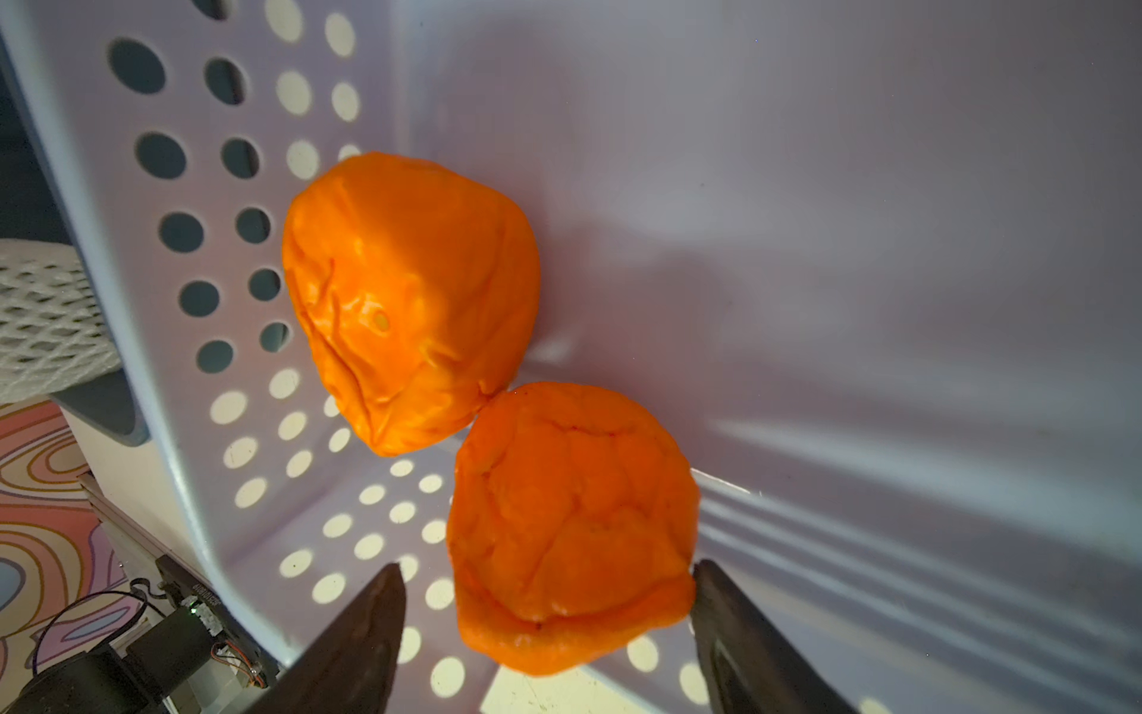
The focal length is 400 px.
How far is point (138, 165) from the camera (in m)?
0.083
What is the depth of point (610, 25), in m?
0.097
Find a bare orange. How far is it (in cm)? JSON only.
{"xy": [568, 525], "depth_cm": 8.7}
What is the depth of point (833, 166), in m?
0.088
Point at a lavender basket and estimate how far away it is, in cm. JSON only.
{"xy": [866, 247], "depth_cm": 9.0}
